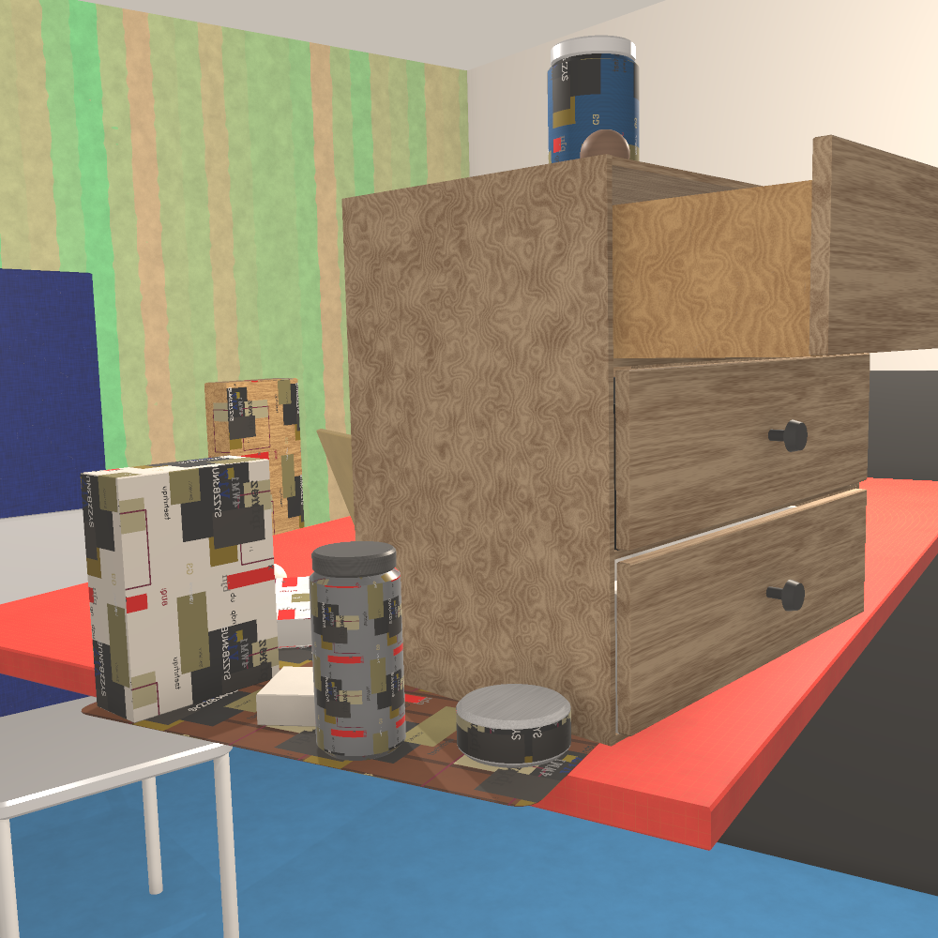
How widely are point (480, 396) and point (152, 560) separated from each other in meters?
0.30

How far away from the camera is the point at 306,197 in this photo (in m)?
4.61

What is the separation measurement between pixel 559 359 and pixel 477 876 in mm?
1786

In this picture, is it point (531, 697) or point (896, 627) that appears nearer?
point (531, 697)

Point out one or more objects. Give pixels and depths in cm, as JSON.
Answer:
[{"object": "jar", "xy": [592, 94], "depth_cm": 87.6}, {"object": "can", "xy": [513, 725], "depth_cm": 71.7}]

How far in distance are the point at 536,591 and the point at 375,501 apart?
0.618ft

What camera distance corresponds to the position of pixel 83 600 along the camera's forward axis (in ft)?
4.06

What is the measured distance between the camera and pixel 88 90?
3.99 metres

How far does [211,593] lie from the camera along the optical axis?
34.41 inches

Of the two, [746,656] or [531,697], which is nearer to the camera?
[531,697]

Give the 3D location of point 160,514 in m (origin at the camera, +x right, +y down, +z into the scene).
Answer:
(-0.251, 0.037, 0.833)

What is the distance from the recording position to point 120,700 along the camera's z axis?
83.9 cm

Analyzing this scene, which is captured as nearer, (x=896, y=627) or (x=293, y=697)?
(x=293, y=697)

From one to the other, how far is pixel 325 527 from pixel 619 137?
1.01 m

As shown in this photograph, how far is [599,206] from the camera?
71.3 centimetres

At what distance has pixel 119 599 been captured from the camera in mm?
822

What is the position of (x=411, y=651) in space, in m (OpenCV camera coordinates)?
(-0.050, 0.160, 0.895)

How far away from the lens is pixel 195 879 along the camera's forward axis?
7.427 ft
